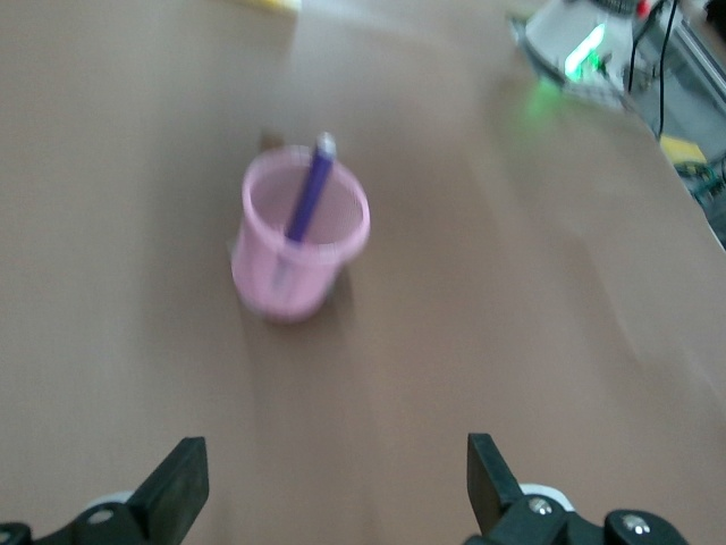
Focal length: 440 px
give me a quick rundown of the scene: A pink cup with a purple pen in it stands on a plain brownish surface, and the image is a bit blurry. Two dark gripper jaws poke in at the bottom edge. At the top right there's some white equipment with a glowing green light and dark cables.
Distance, the holder at column 284, row 267 to pixel column 140, row 309? Measure in mm. Reply in plain English. Going straight from the holder at column 284, row 267 to pixel column 140, row 309 covers 123 millimeters.
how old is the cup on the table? Can't tell its age from a photo.
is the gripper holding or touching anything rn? No, the jaws are open and nothing is between them.
In this picture, how far from the camera is the purple pen at column 310, row 191? Measure in mm. Reply in plain English. The purple pen at column 310, row 191 lies at roughly 300 millimeters from the camera.
distance from camera to the holder at column 284, row 267? Measure in mm. Reply in plain English. The photo places the holder at column 284, row 267 at a depth of 292 millimeters.
Estimate the camera's range to pixel column 389, row 483. Measure in mm. Reply in plain English. Seen from the camera, pixel column 389, row 483 lies at a depth of 331 millimeters.
